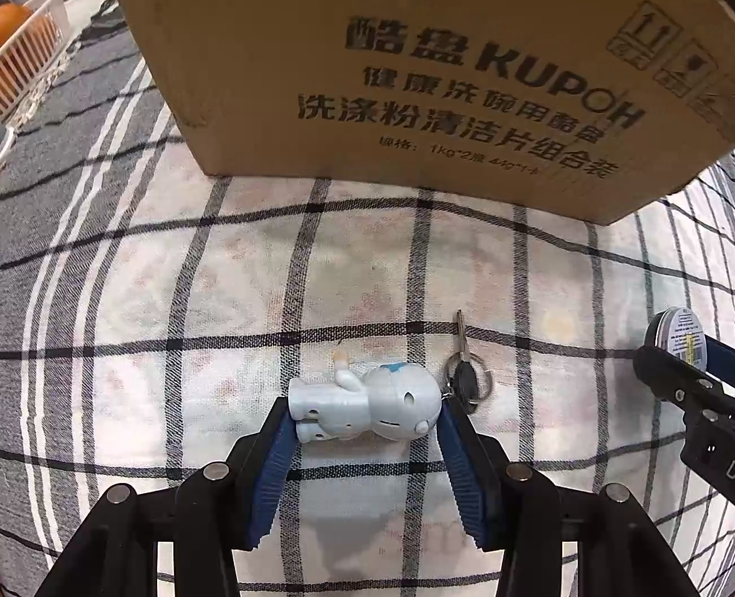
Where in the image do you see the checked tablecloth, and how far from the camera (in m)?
(371, 274), 0.152 m

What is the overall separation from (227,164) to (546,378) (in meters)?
0.182

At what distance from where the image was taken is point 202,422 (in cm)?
12.9

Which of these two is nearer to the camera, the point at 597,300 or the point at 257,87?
the point at 257,87

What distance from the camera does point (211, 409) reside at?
0.428 feet

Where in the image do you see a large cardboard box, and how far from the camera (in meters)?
(427,60), 0.085 meters

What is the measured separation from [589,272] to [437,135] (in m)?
0.116

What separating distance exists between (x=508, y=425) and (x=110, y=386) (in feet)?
0.611

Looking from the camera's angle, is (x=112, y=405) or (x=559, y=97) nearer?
(x=559, y=97)

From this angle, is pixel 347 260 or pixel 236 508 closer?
pixel 236 508

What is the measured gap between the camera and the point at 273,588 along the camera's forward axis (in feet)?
0.365

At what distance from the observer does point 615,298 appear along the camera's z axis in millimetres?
164

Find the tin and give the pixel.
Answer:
(679, 334)

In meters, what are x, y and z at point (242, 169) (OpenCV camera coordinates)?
(-0.059, -0.062, 0.150)

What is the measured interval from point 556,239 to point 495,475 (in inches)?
5.54

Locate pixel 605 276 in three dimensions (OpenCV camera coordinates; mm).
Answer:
(138, -15, 167)

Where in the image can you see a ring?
[464, 370]

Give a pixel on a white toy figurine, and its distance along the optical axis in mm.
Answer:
(371, 404), 106 mm

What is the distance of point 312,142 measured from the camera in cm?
13.1

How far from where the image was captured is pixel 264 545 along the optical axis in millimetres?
117

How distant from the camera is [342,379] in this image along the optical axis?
0.354ft

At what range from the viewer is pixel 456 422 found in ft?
0.329
